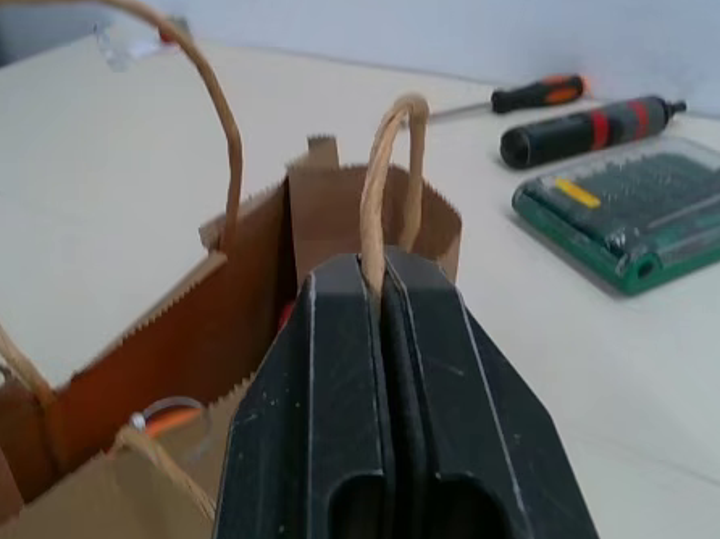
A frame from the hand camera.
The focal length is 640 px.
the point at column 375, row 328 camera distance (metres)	0.074
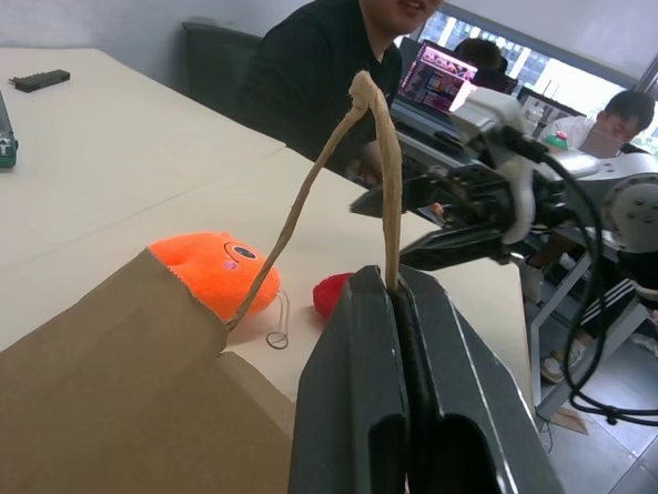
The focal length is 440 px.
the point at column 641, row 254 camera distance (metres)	0.327
